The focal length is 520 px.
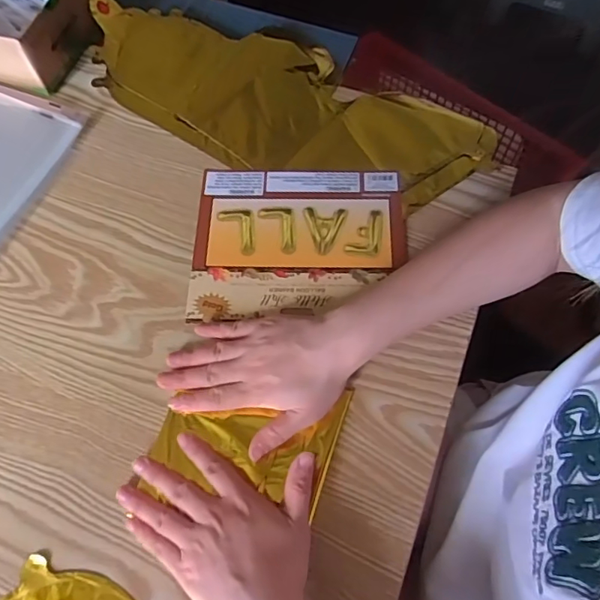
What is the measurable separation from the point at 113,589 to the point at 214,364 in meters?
0.175

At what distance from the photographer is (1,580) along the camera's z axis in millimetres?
378

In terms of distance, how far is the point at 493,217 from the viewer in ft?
1.415

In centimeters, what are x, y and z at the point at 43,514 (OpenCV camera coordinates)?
(-19.4, 16.2, 39.5)

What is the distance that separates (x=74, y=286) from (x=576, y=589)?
43.3cm

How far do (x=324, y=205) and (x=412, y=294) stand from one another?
0.145m

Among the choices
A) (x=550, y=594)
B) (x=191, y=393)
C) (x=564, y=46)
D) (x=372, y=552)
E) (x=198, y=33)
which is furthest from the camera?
(x=564, y=46)

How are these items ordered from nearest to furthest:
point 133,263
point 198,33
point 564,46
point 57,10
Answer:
point 133,263 → point 57,10 → point 198,33 → point 564,46

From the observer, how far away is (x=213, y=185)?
1.694 ft

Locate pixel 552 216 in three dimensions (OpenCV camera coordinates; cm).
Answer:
(19.8, -6.6, 40.8)

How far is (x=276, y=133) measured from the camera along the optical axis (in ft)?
1.810

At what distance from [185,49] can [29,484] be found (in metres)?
0.474

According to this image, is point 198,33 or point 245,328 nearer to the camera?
point 245,328

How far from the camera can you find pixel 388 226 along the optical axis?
1.624 ft

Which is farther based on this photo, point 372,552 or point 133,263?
point 133,263

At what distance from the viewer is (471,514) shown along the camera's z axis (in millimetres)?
446

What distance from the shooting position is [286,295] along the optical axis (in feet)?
1.530

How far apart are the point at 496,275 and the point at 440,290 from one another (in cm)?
4.7

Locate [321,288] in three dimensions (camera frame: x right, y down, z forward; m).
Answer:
(0.019, -0.010, 0.468)

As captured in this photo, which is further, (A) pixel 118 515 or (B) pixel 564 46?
(B) pixel 564 46

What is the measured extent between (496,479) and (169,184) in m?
0.404

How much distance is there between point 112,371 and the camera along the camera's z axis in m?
0.440

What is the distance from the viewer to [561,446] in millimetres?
333
